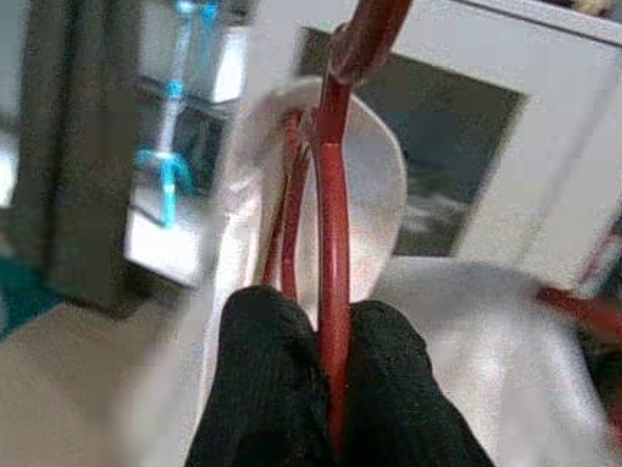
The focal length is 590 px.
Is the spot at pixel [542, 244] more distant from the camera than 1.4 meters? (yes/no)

no

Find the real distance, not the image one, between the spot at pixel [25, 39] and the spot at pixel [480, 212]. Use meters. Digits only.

0.914

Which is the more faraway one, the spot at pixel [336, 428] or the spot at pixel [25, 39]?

spot at pixel [25, 39]

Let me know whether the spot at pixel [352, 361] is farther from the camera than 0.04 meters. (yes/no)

yes

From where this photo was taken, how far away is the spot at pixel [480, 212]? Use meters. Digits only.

0.667

